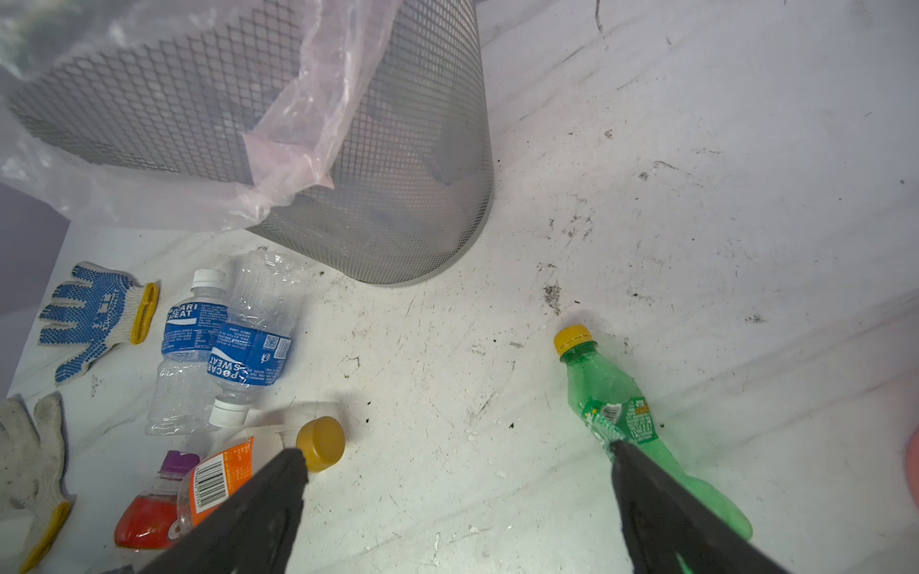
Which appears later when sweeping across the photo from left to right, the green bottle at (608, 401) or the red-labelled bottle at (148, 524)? The green bottle.
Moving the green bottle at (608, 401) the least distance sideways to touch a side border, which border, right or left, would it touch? Right.
